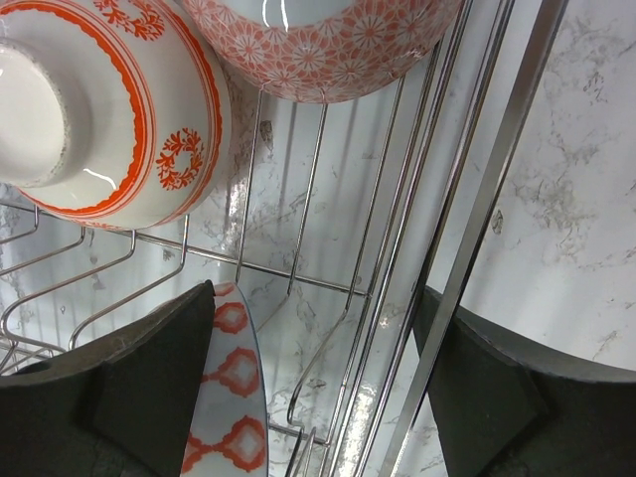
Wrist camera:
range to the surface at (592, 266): 19.9 centimeters
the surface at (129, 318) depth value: 26.7 centimeters
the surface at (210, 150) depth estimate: 16.3 centimeters
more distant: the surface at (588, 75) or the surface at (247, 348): The surface at (588, 75)
